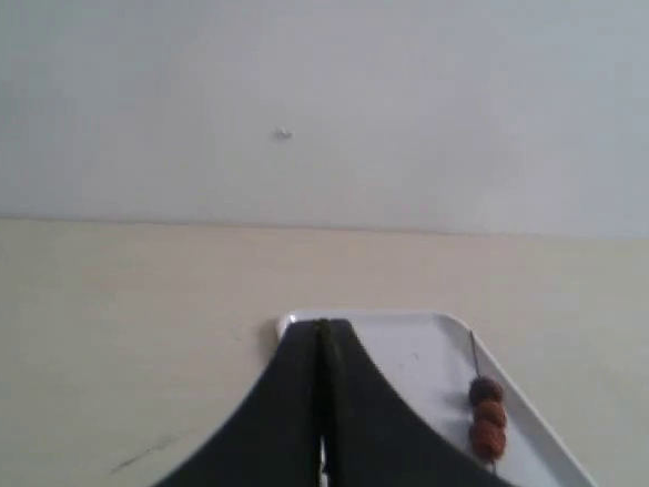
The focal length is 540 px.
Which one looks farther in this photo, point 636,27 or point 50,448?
point 636,27

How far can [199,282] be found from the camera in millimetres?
564

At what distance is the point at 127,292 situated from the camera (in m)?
0.527

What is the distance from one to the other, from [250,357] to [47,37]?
38.7 cm

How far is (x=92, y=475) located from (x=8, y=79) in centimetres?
42.2

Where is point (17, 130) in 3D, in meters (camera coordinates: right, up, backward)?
(-0.333, 0.123, -0.584)

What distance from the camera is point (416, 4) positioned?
2.044ft

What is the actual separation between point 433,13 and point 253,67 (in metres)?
0.220

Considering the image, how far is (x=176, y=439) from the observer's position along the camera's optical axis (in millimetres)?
380

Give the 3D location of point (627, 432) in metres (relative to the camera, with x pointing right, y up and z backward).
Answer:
(0.249, -0.154, -0.469)

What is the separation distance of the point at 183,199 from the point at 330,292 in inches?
8.82

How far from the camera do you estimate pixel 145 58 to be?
58.0 centimetres

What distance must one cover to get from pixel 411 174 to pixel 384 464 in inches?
26.84

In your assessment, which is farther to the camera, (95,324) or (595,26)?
(595,26)

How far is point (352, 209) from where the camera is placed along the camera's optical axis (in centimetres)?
73.4

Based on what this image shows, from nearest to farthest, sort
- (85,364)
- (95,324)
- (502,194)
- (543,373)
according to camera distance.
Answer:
(85,364), (95,324), (543,373), (502,194)

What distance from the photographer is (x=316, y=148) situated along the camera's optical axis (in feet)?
2.228

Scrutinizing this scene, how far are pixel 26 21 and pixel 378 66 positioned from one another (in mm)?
382

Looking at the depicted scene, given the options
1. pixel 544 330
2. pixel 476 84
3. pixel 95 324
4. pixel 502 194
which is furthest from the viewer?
pixel 502 194

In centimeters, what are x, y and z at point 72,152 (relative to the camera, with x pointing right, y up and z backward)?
(-28.4, 10.3, -60.9)

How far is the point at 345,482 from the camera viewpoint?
6.5 cm

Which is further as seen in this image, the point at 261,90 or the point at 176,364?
the point at 261,90

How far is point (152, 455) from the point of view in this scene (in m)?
0.366
